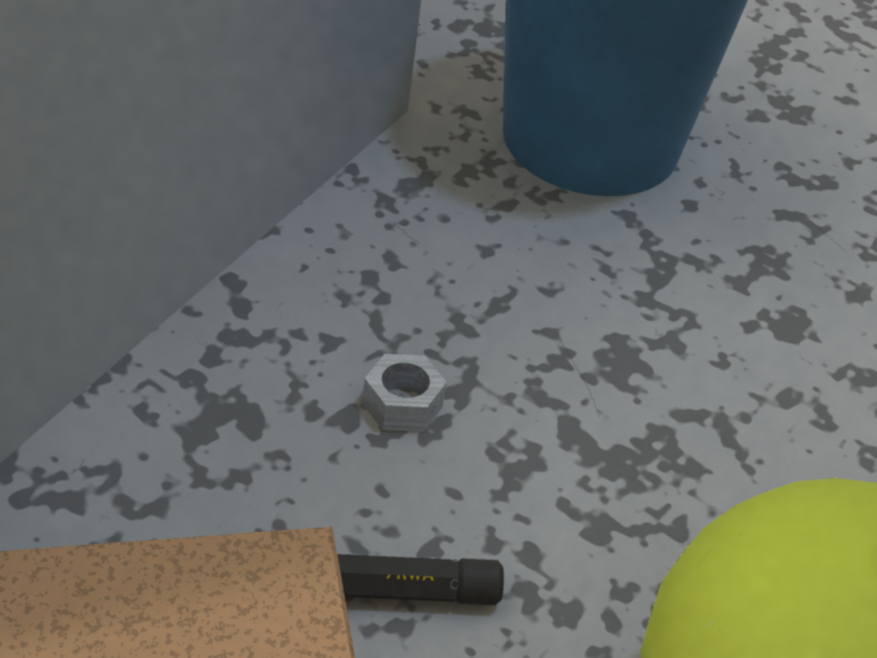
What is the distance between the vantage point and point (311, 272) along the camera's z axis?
1.321ft

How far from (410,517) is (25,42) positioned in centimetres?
12.8

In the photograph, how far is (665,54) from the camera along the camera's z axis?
1.311ft

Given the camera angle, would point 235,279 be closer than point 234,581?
No

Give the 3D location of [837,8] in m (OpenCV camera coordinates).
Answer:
(0.126, -0.101, 0.518)

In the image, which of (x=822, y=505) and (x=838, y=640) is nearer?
(x=838, y=640)

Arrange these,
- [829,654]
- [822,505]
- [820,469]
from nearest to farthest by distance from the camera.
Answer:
[829,654], [822,505], [820,469]

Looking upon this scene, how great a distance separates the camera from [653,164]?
43.3cm

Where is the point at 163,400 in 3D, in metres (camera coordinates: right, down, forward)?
(-0.062, 0.016, 0.367)

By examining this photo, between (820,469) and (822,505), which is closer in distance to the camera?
(822,505)

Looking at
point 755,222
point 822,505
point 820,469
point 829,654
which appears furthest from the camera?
point 755,222

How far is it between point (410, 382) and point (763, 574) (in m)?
0.124

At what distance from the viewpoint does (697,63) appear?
408mm

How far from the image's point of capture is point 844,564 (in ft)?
0.882

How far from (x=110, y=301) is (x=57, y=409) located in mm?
27

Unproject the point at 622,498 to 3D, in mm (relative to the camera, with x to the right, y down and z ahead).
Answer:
(41, 37, 361)

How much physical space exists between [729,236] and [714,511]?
3.78 inches

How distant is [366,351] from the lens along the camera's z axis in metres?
0.385

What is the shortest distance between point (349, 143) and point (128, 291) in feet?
0.297

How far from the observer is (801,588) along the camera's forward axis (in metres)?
0.267

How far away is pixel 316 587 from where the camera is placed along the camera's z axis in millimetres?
268

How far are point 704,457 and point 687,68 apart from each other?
0.328ft

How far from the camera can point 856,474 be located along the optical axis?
1.228ft
